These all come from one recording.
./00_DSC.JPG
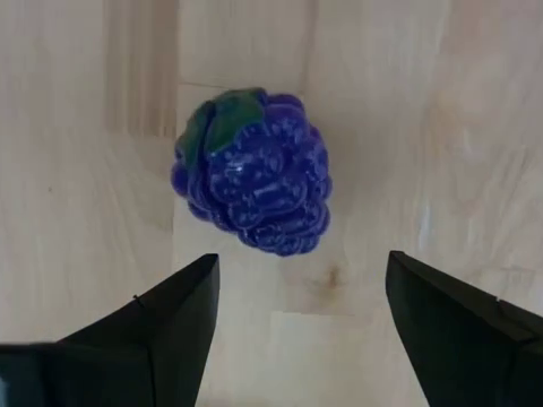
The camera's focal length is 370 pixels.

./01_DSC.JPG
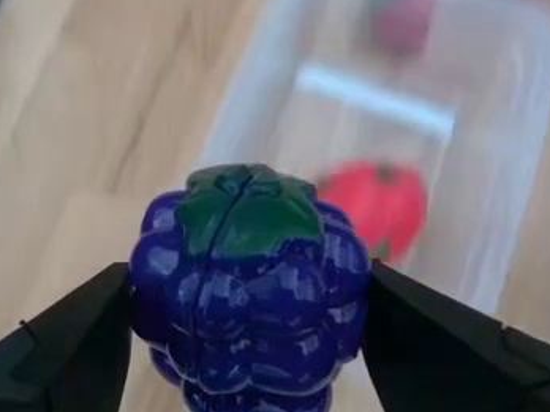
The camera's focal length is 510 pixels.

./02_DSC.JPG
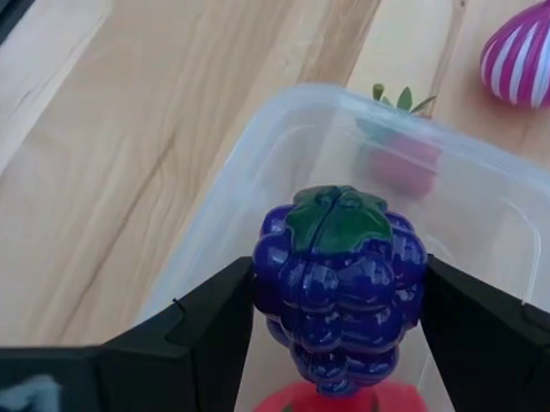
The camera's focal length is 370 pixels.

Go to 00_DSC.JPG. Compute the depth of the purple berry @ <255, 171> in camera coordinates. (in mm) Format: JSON {"result_mm": 106}
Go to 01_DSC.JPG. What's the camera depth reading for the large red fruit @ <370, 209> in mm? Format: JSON {"result_mm": 215}
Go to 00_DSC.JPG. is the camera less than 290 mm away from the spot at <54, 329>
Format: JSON {"result": true}
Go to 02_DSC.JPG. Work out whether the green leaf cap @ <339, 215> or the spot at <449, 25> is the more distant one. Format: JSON {"result": "spot at <449, 25>"}
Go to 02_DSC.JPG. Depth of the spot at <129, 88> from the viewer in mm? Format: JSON {"result_mm": 204}
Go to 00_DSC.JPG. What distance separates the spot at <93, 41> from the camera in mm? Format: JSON {"result_mm": 128}
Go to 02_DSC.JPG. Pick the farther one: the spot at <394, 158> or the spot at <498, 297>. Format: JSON {"result": "spot at <394, 158>"}
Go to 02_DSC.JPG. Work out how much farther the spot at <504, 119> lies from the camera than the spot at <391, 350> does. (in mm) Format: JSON {"result_mm": 98}
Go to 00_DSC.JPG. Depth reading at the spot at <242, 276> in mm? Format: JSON {"result_mm": 167}
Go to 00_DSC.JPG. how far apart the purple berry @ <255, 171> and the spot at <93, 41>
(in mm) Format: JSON {"result_mm": 79}
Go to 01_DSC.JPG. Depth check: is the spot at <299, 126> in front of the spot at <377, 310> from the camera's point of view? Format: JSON {"result": false}
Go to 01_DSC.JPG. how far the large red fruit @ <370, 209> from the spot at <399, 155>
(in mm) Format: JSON {"result_mm": 67}
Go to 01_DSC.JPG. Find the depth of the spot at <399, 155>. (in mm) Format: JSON {"result_mm": 271}
